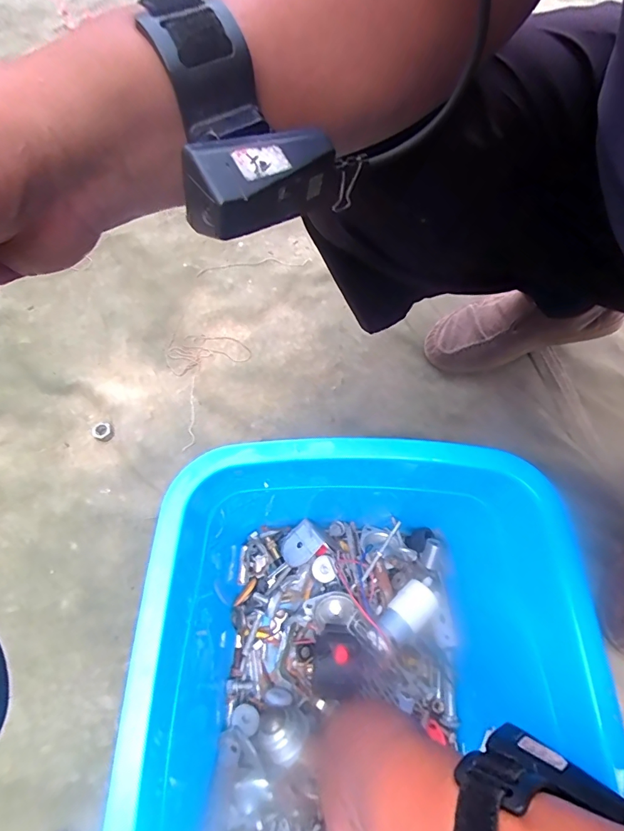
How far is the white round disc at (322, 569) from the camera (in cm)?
44.8
